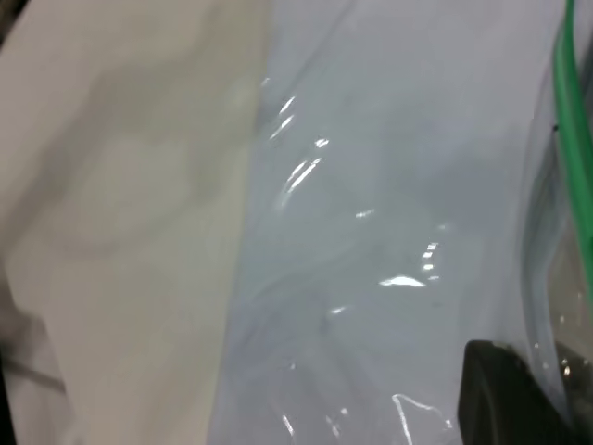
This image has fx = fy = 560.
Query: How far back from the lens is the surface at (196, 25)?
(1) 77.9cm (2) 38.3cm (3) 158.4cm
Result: 2
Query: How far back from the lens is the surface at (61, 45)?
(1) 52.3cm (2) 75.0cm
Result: 1
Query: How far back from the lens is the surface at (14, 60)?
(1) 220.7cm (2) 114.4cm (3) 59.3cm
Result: 3
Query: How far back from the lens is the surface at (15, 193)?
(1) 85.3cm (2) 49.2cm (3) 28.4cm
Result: 2
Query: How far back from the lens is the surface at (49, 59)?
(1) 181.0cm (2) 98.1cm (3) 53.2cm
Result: 3
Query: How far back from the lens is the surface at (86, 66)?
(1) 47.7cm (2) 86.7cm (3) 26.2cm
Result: 1
